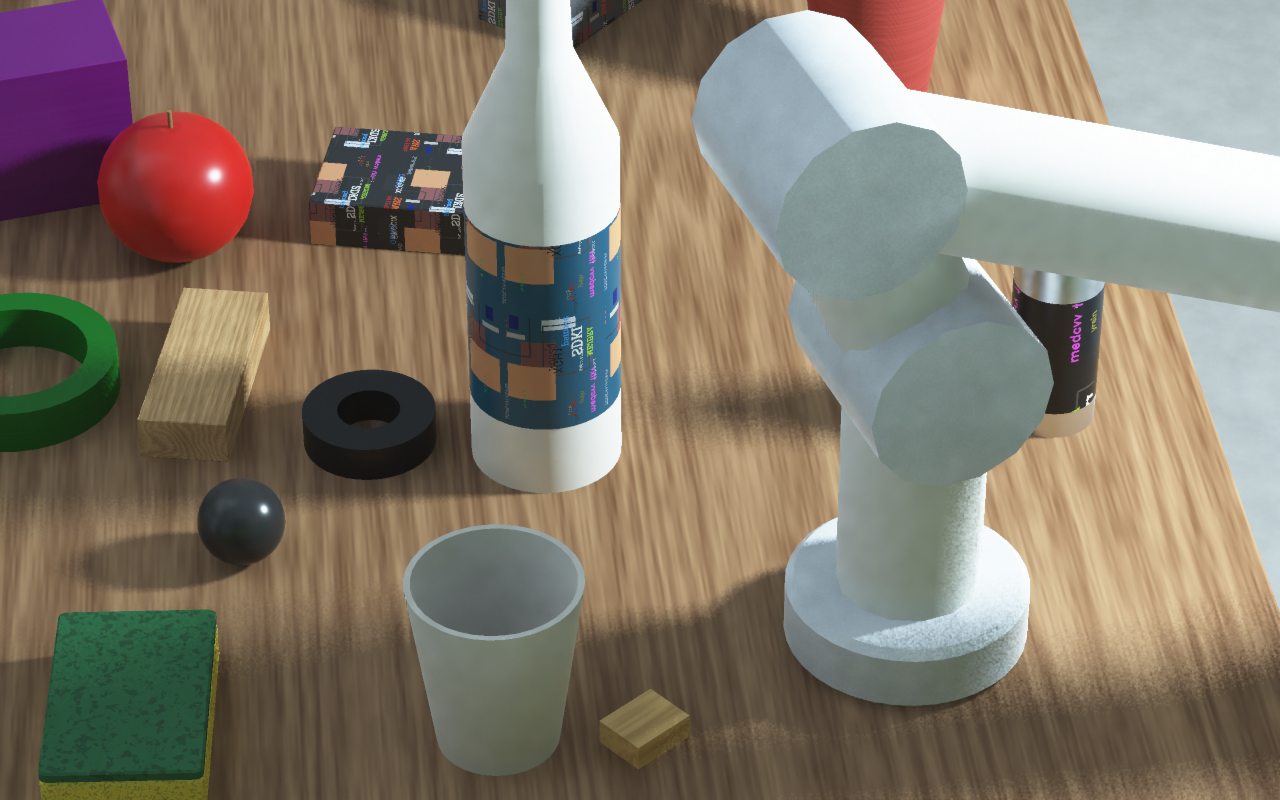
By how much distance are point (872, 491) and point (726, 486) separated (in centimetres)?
18.7

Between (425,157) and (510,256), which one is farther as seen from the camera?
(425,157)

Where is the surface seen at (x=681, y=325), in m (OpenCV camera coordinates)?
(0.022, -0.039, 2.116)

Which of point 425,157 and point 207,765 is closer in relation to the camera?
point 207,765

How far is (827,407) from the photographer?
2.06 m

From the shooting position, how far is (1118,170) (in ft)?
5.66

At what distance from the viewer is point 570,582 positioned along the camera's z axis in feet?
5.97

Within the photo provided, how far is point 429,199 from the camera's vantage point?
7.086ft

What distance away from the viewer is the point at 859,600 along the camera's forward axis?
6.144 ft

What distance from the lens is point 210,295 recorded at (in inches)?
82.57

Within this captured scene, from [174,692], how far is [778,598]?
0.982 ft

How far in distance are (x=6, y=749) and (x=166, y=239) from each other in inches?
14.62

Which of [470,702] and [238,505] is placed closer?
[470,702]

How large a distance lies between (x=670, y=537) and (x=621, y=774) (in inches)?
6.87

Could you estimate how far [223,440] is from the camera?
79.27 inches

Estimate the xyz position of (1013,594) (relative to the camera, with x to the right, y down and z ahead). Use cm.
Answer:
(17.6, 9.2, 188.3)

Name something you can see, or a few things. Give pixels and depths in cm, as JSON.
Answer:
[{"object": "box", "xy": [390, 192], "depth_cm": 216.5}, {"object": "cup", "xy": [495, 677], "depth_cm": 178.7}]

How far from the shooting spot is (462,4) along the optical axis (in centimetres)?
237.6
